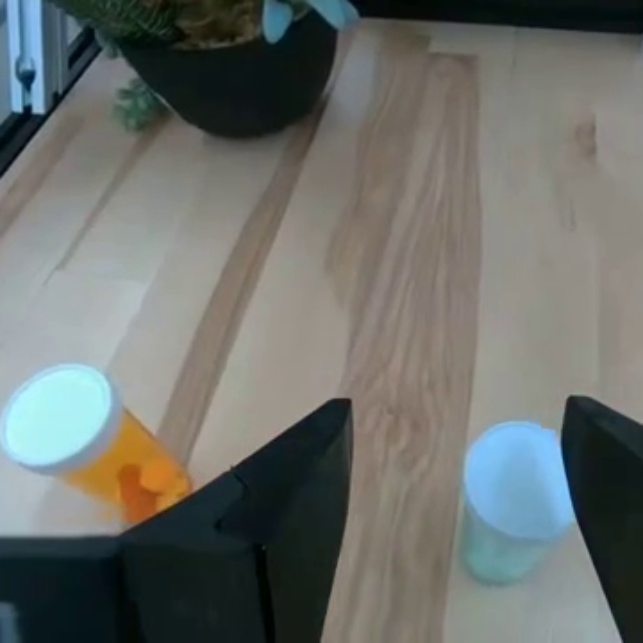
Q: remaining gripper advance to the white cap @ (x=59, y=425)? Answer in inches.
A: 0.8 in.
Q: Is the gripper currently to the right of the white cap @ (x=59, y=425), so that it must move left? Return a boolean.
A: True
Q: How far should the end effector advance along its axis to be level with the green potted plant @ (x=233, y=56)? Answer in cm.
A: 15.5 cm.
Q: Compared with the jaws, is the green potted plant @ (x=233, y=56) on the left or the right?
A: Left.
